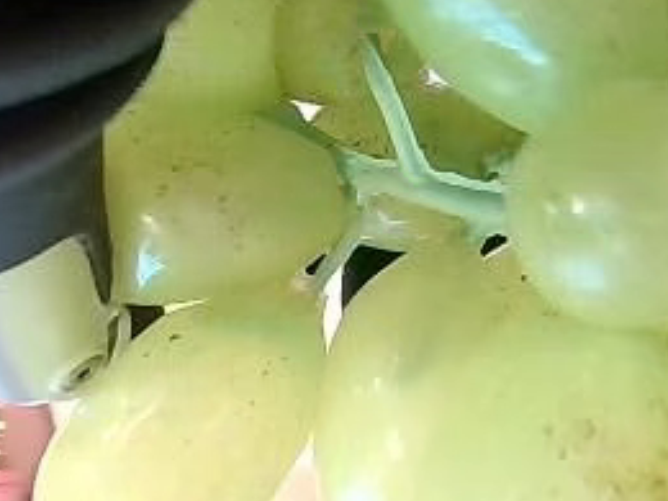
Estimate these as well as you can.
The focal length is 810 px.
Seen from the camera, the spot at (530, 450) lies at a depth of 2.8 in.
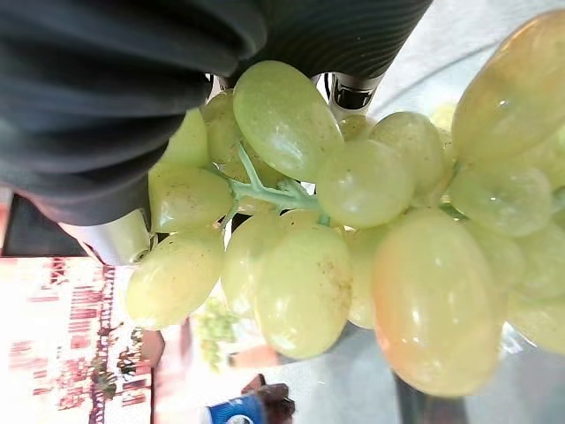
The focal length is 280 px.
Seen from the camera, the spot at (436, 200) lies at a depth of 3.1 in.
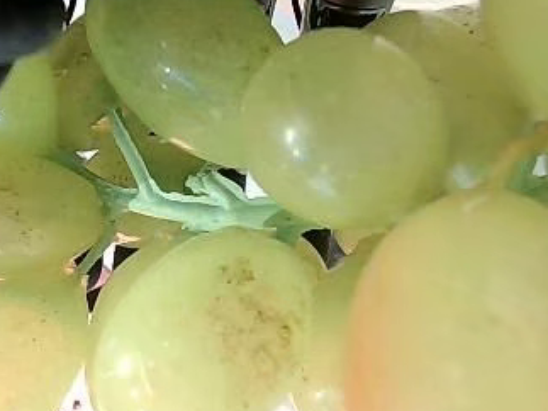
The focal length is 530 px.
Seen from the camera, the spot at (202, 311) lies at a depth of 3.1 in.
